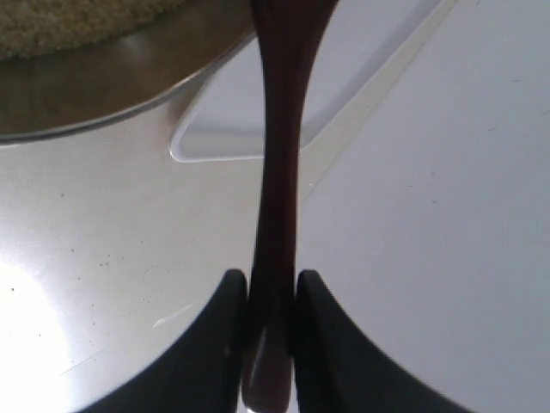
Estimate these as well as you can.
- Tell me how far into the scene the point at column 180, row 385 sits, measured from the camera. Answer in a sentence.
- Along the camera's viewing axis, the point at column 180, row 385 is 2.6 inches out.
- how far away is the point at column 143, row 152 from the camera in this shot
Answer in a sentence.
- The range from the camera to the point at column 143, row 152 is 10.5 inches.
- Which is closer to where the photo was taken from, the point at column 531, row 215 or the point at column 87, row 42? Answer in a sentence.
- When the point at column 531, row 215 and the point at column 87, row 42 are compared by distance to the camera, the closer is the point at column 87, row 42.
- Please tell me the depth of the point at column 69, row 279 as seen from the camera. Answer in a sentence.
- The photo places the point at column 69, row 279 at a depth of 13.6 inches.
- Which is farther out, the point at column 135, row 225 or the point at column 321, row 201? Answer in a sentence.
- Depth comparison of the point at column 135, row 225 and the point at column 321, row 201: the farther is the point at column 321, row 201.
- Q: distance between the point at column 180, row 385 and the point at column 87, row 42? Answer in a sentence.
- The estimated distance from the point at column 87, row 42 to the point at column 180, row 385 is 4.0 inches.
- What's the length of the vector from the point at column 143, row 152 to the point at column 135, row 225? Answer in a sentence.
- Measured in 3D, the distance from the point at column 143, row 152 to the point at column 135, row 225 is 3.9 inches.
